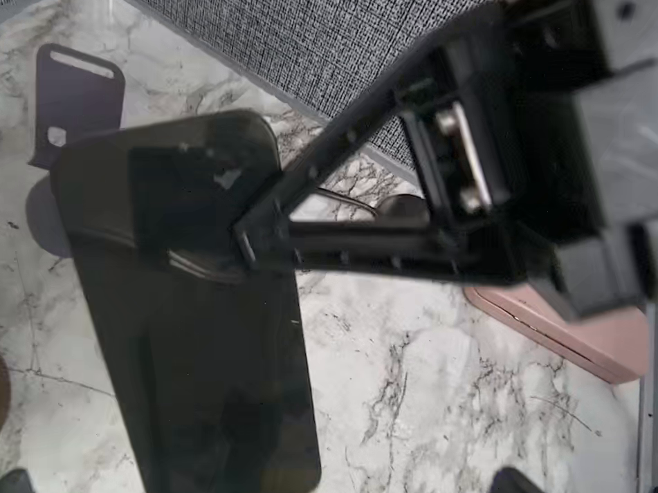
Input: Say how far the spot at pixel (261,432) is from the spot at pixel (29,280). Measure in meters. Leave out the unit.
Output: 0.247
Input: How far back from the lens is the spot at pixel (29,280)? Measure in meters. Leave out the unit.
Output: 0.315
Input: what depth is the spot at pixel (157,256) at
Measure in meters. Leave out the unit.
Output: 0.146
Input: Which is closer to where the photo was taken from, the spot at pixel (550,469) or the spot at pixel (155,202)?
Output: spot at pixel (155,202)
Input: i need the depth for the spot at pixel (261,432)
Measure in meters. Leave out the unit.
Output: 0.173
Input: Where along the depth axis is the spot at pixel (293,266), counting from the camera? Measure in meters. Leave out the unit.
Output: 0.145
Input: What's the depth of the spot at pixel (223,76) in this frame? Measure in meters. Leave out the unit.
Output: 0.490
